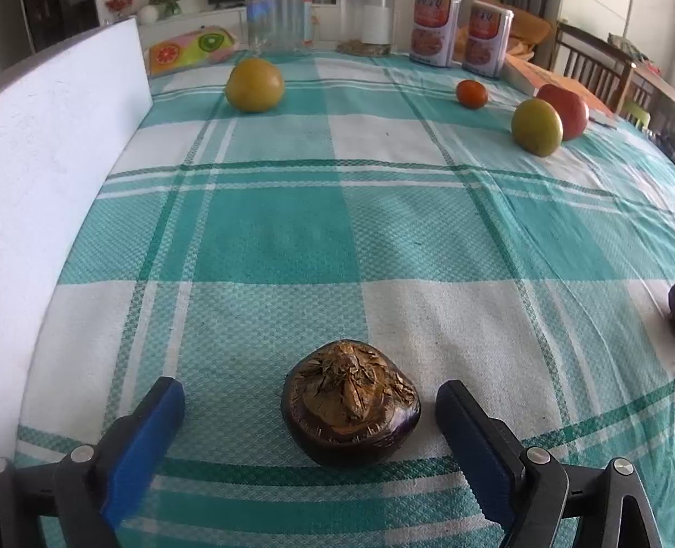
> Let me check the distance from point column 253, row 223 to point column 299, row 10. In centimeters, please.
37.7 centimeters.
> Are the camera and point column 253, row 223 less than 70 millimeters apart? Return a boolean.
False
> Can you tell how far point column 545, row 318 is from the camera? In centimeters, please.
14.0 centimeters.
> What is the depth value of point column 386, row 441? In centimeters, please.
8.6 centimeters.
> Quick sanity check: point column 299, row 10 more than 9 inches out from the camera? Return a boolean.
True
